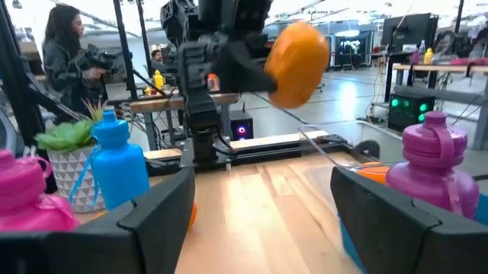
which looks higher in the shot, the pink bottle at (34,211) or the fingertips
the fingertips
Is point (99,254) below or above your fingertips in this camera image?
below
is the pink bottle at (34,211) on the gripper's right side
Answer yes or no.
no
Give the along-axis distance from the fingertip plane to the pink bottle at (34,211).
approx. 8.7 cm
